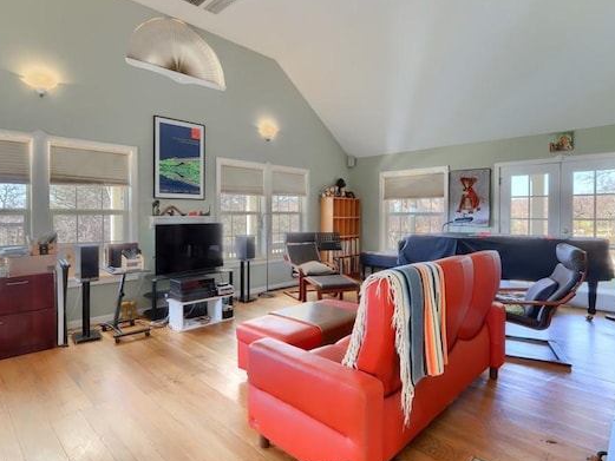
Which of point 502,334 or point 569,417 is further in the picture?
point 502,334

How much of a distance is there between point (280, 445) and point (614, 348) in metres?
3.42

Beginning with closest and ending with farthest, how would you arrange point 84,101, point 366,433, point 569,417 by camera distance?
point 366,433
point 569,417
point 84,101

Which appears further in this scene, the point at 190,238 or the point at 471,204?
the point at 471,204

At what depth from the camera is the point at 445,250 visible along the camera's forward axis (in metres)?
4.40

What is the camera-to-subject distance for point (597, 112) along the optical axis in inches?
187

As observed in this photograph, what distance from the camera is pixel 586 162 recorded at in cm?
499

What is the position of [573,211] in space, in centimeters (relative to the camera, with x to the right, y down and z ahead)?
(354, -25, 510)

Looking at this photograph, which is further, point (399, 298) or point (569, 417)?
point (569, 417)

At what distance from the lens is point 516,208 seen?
5.51 meters

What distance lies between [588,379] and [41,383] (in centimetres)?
406

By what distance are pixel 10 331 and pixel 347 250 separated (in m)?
5.18

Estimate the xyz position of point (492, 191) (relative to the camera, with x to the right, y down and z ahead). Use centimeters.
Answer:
(279, -59, 570)

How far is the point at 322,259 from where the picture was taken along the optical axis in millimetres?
6129

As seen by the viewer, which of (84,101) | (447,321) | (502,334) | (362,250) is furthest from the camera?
(362,250)

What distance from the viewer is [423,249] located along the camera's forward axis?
14.9 ft

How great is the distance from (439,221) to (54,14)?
231 inches

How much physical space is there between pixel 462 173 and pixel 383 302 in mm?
5107

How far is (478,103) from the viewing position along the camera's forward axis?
5168mm

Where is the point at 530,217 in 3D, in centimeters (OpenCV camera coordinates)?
(317, -19, 541)

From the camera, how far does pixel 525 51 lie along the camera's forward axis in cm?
426

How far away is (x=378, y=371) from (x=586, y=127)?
5164mm

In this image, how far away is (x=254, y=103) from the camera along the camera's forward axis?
5385mm
